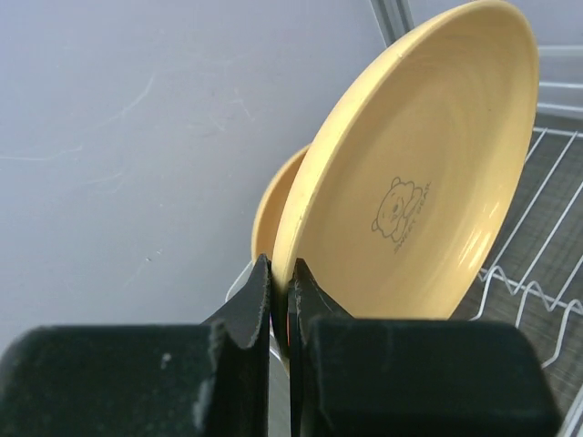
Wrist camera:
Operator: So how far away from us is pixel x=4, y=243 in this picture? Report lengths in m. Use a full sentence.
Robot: Pixel x=4, y=243 is at a depth of 0.314 metres.
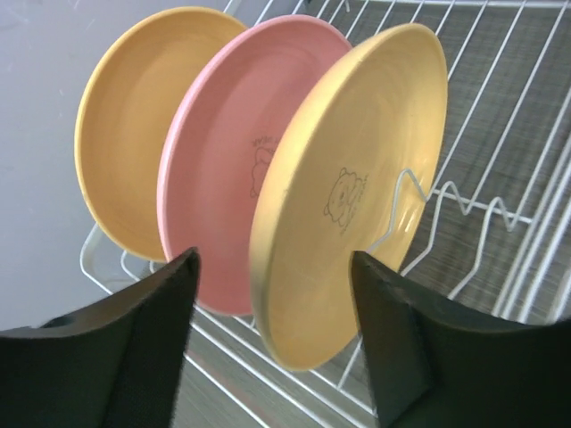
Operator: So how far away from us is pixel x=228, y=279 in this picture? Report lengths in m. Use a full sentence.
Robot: Pixel x=228, y=279 is at a depth of 0.225 metres.
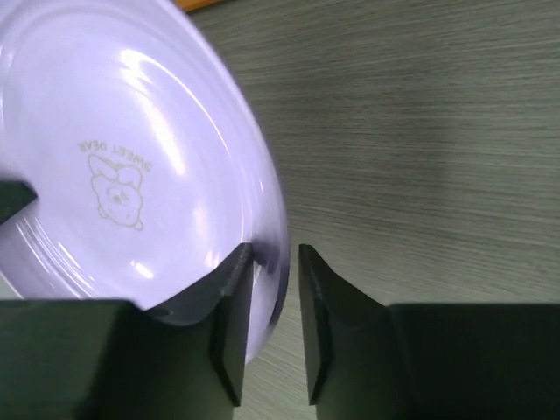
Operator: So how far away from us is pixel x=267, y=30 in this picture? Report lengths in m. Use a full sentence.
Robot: Pixel x=267, y=30 is at a depth of 0.326 metres.
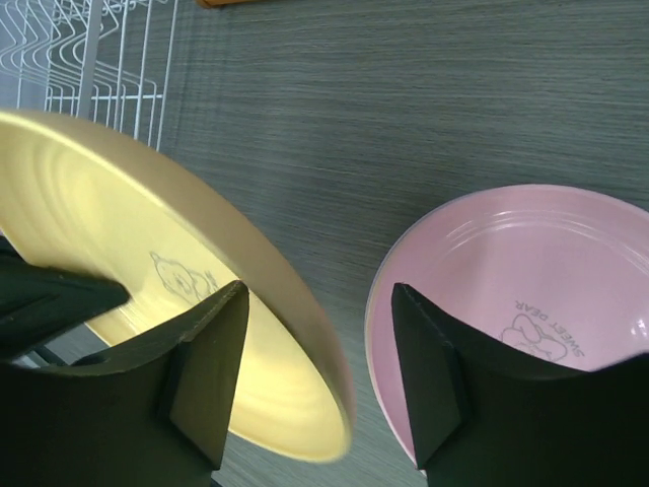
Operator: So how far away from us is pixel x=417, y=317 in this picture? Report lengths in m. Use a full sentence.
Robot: Pixel x=417, y=317 is at a depth of 0.109 metres.
